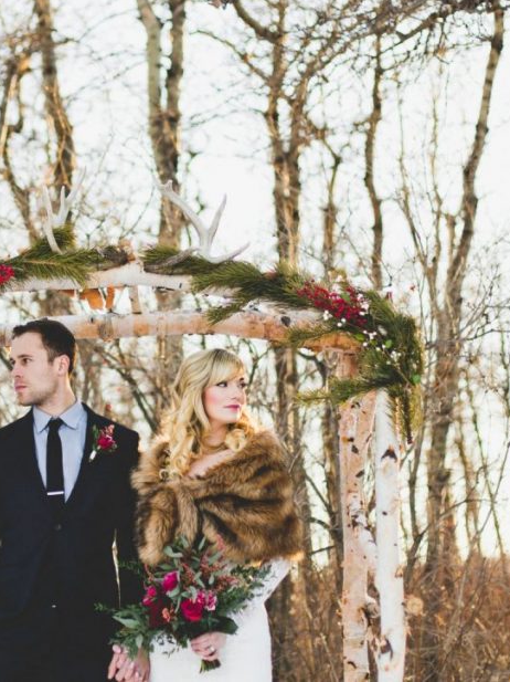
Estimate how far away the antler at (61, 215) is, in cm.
599.2
